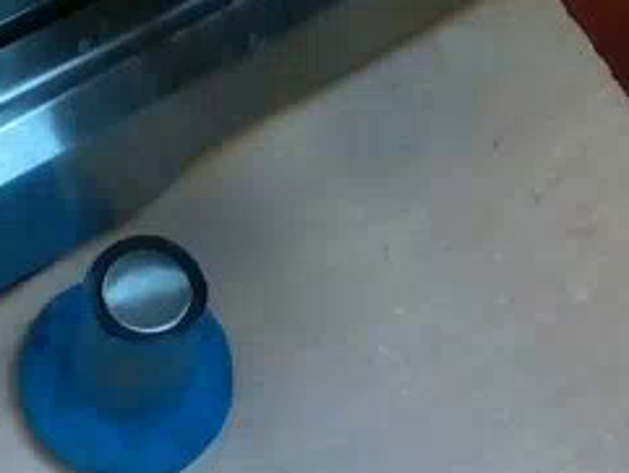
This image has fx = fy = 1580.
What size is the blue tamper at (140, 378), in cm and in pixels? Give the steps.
Physical span ≈ 5.0 cm
Opposite edges: (57, 295), (208, 446)
Apparent span = √((208 - 57)² + (446 - 295)²) = 214 px
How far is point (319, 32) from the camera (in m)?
0.37
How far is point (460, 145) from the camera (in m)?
0.42
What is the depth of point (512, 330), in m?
0.41
